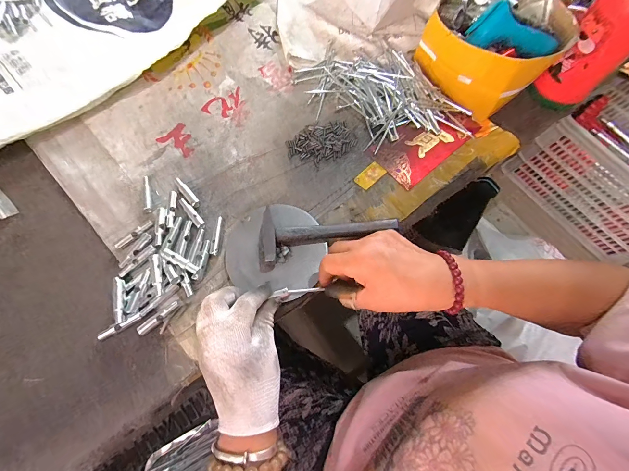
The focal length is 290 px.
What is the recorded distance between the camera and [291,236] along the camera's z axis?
1.171 ft

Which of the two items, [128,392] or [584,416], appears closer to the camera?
[584,416]

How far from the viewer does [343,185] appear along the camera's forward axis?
41.1 centimetres

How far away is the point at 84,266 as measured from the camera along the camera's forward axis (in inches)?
14.52

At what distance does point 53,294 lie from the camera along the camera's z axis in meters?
0.357

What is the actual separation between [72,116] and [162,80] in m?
0.141

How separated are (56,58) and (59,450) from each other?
0.547 m

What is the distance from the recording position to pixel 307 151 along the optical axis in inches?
16.82

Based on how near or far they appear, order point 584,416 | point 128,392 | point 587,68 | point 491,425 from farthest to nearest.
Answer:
point 587,68, point 128,392, point 491,425, point 584,416

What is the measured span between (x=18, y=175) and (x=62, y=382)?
291 mm

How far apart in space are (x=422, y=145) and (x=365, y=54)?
194 millimetres

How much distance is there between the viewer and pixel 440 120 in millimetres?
440

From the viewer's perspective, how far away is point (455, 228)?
74.8 cm

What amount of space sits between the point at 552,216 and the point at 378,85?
3.169 feet

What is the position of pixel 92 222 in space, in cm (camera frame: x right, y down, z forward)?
(-29.7, -1.7, 38.7)

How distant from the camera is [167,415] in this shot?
60.1 centimetres

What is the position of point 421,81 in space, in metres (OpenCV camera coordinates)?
(0.167, -0.239, 0.449)

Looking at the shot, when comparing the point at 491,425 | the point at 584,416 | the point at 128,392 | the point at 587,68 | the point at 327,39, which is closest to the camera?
the point at 584,416

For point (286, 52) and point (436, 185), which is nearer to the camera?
point (436, 185)

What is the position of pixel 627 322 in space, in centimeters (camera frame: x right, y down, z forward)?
(28.0, 7.8, 25.9)

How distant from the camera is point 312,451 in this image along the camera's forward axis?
434 mm

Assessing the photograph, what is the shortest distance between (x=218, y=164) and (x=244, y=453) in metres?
0.346

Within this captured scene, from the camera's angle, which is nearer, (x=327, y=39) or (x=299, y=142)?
(x=299, y=142)
